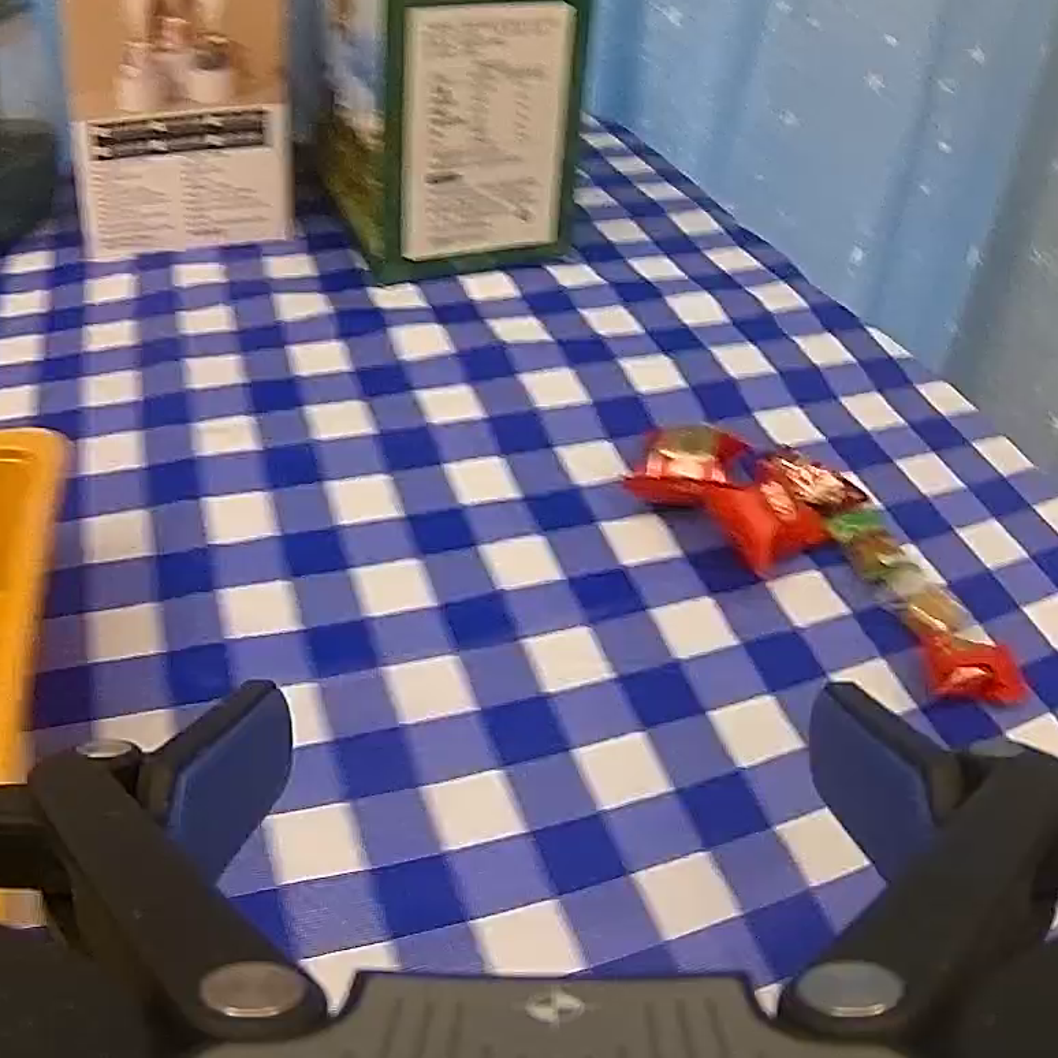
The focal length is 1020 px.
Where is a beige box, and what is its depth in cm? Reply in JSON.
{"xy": [172, 25], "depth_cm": 52.9}
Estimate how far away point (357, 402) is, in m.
0.50
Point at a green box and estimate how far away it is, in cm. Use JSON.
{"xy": [439, 12], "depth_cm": 50.5}
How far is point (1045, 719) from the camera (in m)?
0.38
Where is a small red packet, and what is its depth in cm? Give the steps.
Position in the image: (689, 457)
Endpoints: (643, 448), (730, 484)
Apparent size = √((730 − 643)² + (484 − 448)²) = 94 px
True size ≈ 4.3 cm
Depth = focal length × true size / apparent size = 1020 × 4.3 / 94 = 46.7 cm
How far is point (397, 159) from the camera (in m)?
0.55
